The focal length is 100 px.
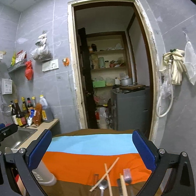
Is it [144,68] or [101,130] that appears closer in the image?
[101,130]

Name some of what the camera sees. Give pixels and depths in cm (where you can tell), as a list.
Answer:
- fork (127, 175): 24.7 cm
- doorway (110, 67): 194.8 cm
- spoon (103, 187)

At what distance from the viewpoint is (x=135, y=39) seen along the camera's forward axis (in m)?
1.34

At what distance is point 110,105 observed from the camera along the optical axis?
1.72 m

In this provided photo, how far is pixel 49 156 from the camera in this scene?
0.34 meters

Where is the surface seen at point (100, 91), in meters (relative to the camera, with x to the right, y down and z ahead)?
(0.060, -0.152, 2.099)

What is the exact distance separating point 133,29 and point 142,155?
6.073 feet

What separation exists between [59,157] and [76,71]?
0.65 meters

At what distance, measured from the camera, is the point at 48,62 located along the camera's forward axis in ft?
2.43

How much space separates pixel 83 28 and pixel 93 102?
4.496 ft

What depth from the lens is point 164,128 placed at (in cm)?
78.8

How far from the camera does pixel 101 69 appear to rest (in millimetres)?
2061

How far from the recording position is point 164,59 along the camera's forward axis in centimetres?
56.1

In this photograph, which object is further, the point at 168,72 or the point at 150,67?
the point at 150,67

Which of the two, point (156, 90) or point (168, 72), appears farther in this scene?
point (156, 90)

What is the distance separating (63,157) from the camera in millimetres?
351

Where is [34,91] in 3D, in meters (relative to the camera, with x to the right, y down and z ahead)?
(-0.635, -0.070, 0.815)

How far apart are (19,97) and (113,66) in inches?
70.65
